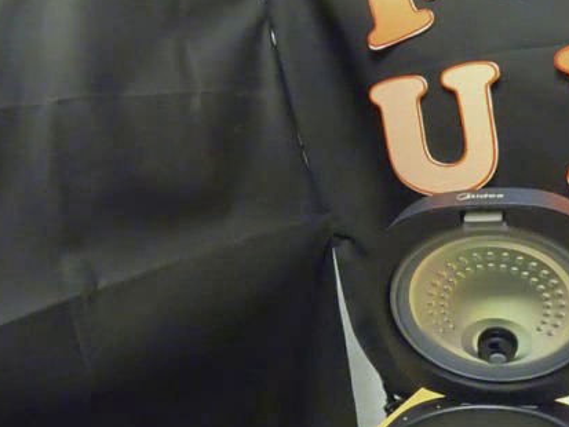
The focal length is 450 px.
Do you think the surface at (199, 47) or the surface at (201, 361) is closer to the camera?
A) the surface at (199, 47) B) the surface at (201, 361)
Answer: B
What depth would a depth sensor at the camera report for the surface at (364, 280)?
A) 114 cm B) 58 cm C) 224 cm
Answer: A
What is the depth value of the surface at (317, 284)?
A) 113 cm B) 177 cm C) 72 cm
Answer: A
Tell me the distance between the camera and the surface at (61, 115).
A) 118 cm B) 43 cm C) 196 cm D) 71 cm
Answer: D
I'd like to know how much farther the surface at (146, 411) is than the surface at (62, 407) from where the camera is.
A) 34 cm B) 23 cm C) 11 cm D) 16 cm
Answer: C
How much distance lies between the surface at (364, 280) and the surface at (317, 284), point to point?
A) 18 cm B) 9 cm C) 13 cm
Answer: C
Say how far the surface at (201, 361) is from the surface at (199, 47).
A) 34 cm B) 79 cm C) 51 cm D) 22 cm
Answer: B
